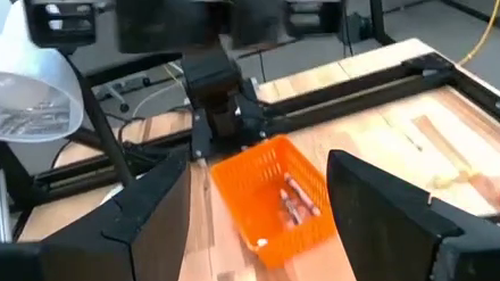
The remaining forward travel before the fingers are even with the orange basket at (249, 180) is 13.5 in.
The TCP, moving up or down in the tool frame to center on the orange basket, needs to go 8.9 in down.
